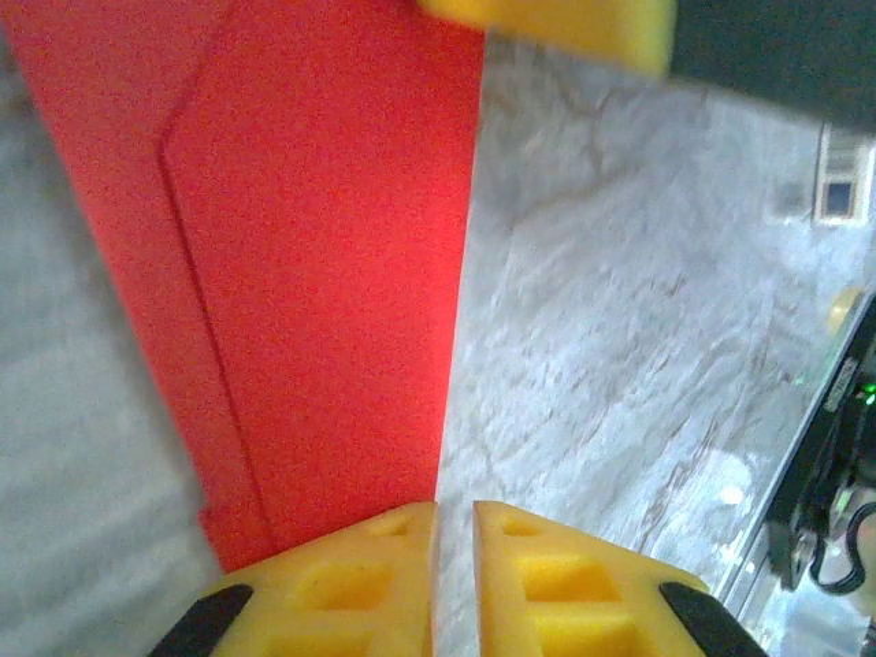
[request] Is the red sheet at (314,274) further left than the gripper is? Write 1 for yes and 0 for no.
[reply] 1
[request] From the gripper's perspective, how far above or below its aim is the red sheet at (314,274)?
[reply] 1.9 inches up.
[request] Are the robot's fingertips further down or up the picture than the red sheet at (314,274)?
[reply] Down.
